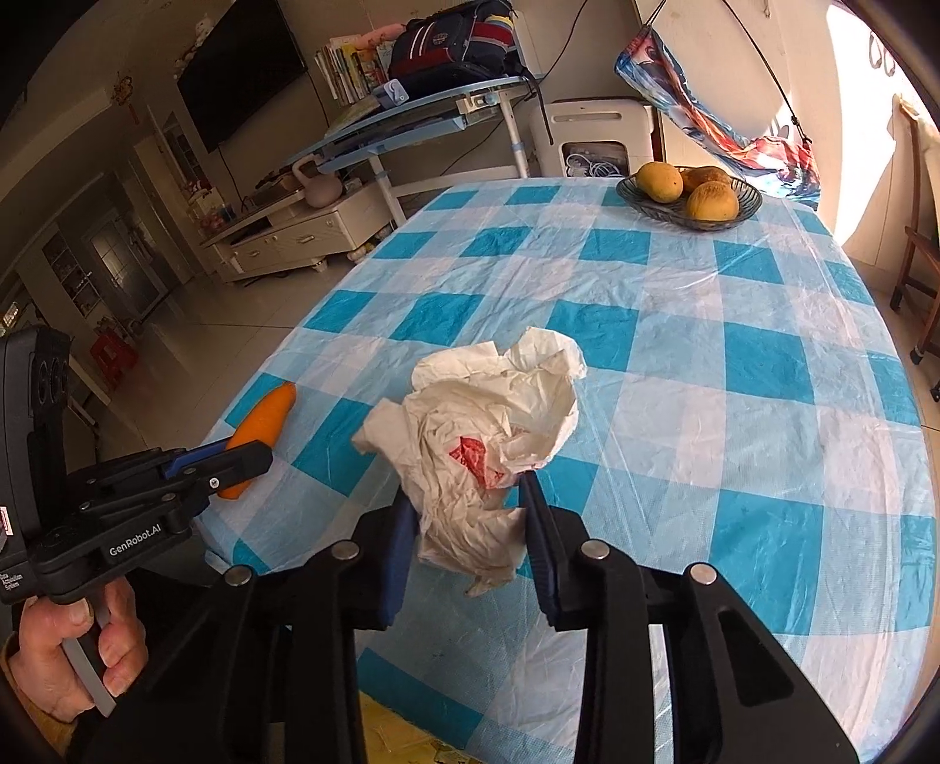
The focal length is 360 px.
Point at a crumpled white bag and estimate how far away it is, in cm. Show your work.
Position in the image: (487, 435)
Endpoints: (373, 408), (527, 469)
Size in the image = sqrt((527 - 373)^2 + (469 - 408)^2) = 166 px
Actual size: about 5.6 cm
Distance = focal length * actual size / size in the image = 360 * 5.6 / 166 = 12.1 cm
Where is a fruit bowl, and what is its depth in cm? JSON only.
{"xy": [692, 193], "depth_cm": 24.4}
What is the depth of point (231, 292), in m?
2.063
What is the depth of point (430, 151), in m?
1.234
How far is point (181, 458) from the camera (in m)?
0.146
